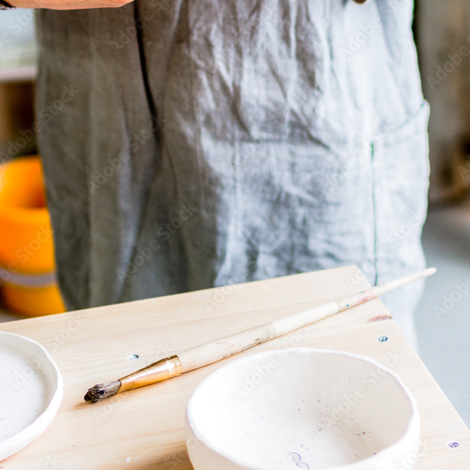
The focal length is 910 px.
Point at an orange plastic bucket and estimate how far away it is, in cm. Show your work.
Pixel: (19, 235)
Edges: (4, 164), (36, 315)
Span in the image = √((36 − 4)² + (315 − 164)²) = 154 px
Actual span ≈ 25.2 cm
Distance from the camera = focal length × actual span ÷ span in the image = 910 × 25.2 ÷ 154 = 148.9 cm
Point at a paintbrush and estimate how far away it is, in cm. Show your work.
Pixel: (239, 343)
Edges: (85, 398), (433, 271)
Span in the image = √((433 − 85)² + (398 − 271)²) = 370 px
Actual span ≈ 24.0 cm
Distance from the camera = focal length × actual span ÷ span in the image = 910 × 24.0 ÷ 370 = 59.0 cm
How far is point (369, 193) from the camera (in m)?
0.818
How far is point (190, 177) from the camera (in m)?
0.786
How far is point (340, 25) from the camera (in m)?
0.776
